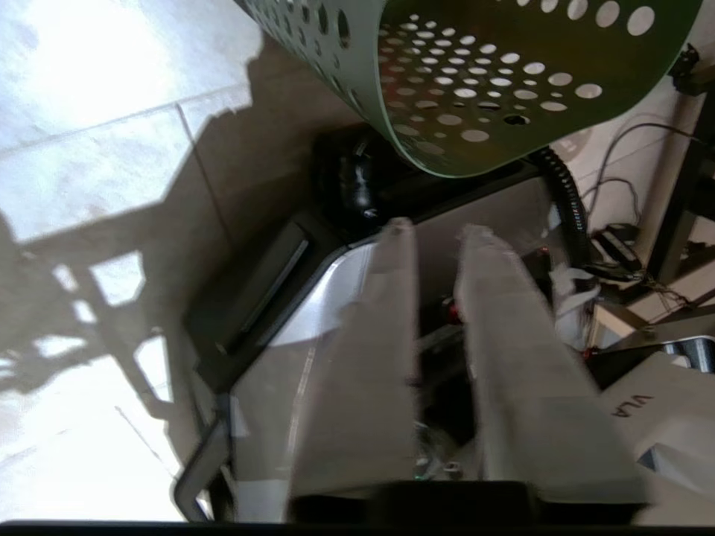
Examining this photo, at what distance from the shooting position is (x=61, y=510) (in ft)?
2.254

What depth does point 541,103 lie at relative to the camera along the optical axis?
37.6cm

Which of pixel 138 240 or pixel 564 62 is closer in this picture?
pixel 564 62

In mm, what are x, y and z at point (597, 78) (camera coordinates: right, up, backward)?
(190, 150, -370)

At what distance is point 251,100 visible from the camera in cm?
55.8

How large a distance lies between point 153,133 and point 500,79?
0.352m

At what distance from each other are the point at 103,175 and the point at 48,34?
13.1 cm

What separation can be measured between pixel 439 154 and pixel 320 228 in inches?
4.78

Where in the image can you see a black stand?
(691, 185)

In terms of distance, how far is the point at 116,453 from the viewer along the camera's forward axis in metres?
0.688

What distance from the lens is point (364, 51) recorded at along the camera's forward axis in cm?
25.6

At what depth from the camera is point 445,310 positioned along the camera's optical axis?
0.481 metres

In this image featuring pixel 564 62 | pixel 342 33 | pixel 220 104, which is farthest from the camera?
pixel 220 104

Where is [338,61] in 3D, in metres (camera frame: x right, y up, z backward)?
(-0.011, 0.123, -0.292)

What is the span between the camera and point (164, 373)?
0.670 meters

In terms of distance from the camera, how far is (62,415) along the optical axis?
0.621 metres

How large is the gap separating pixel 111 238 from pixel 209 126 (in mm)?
163

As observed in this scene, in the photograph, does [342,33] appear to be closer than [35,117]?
Yes
